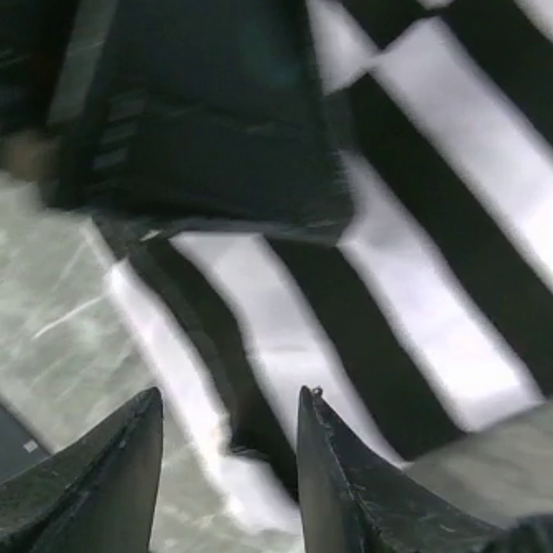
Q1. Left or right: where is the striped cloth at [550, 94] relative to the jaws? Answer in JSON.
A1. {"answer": "right"}

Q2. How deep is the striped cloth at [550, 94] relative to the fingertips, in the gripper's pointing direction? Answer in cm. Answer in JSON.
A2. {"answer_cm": 7.4}

